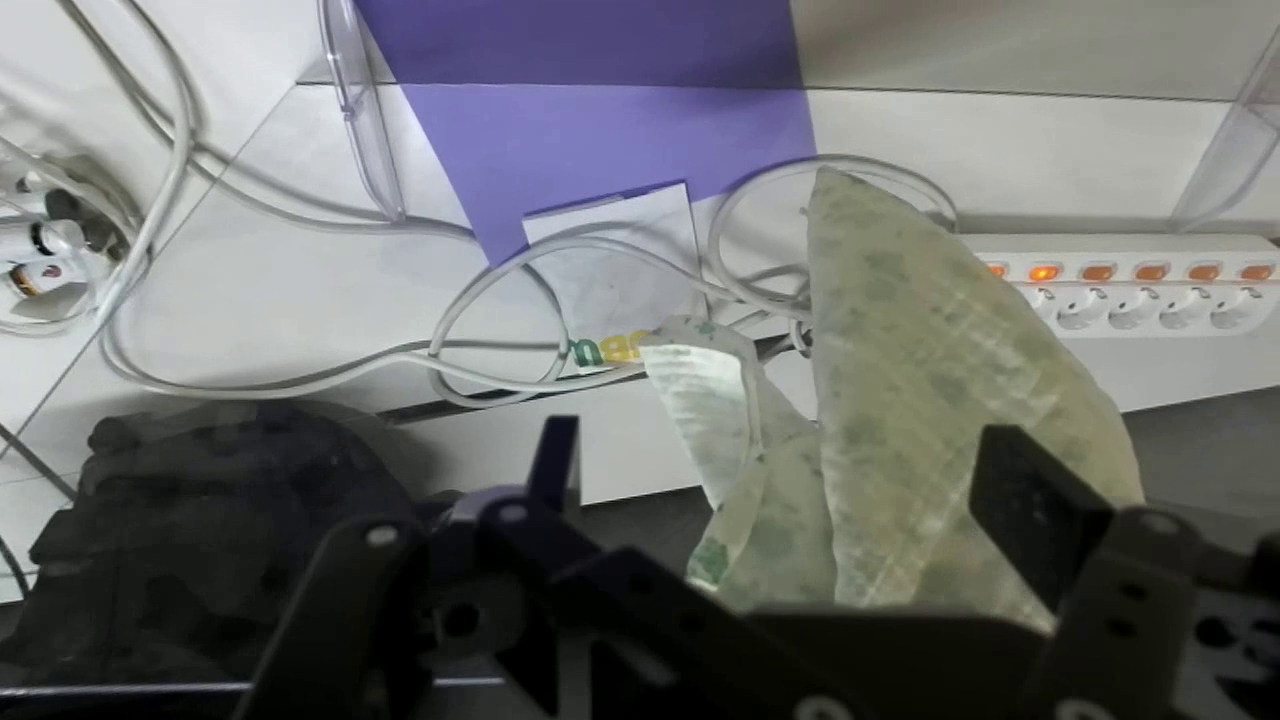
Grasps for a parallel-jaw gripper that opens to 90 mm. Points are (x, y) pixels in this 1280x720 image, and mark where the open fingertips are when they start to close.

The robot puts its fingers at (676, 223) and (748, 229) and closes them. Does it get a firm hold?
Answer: Yes

